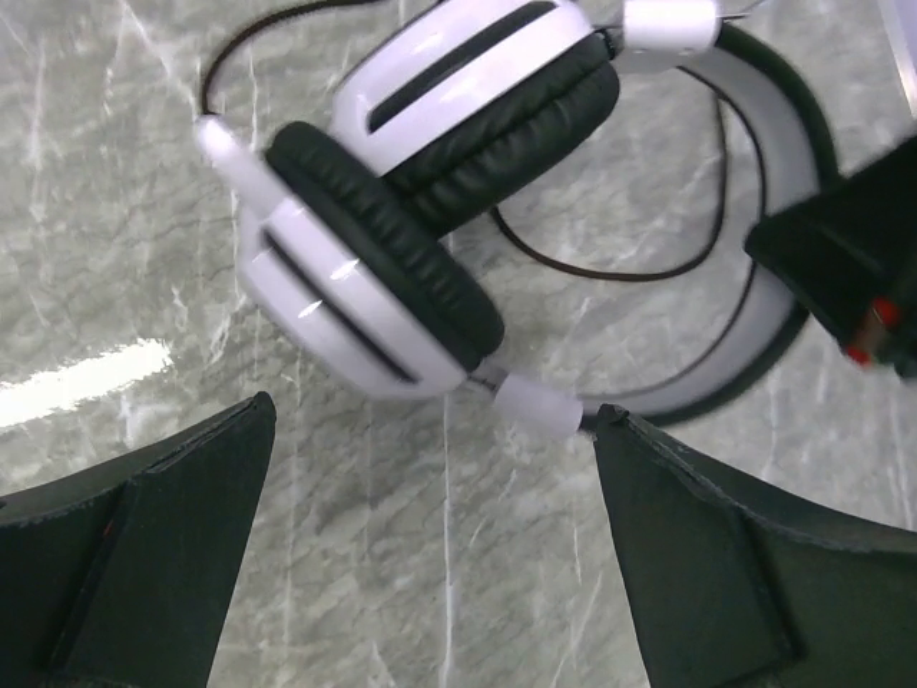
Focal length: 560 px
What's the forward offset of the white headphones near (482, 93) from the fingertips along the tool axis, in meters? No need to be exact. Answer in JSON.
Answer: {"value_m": 0.06}
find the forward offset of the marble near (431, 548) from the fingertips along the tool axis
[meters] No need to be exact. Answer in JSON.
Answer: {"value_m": 0.02}
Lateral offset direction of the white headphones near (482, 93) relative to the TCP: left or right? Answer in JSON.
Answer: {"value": "right"}
